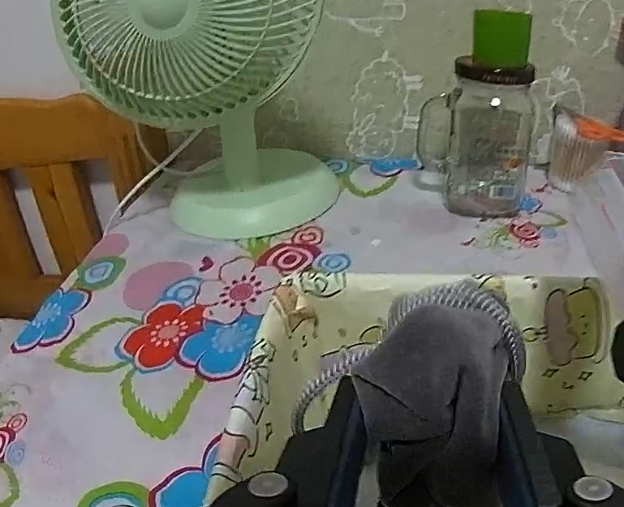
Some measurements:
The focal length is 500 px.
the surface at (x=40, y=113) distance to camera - 22.9 in
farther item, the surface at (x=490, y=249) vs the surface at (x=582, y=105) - the surface at (x=582, y=105)
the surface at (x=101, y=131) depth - 22.6 in
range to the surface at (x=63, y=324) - 14.3 in
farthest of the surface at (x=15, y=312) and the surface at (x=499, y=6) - the surface at (x=15, y=312)
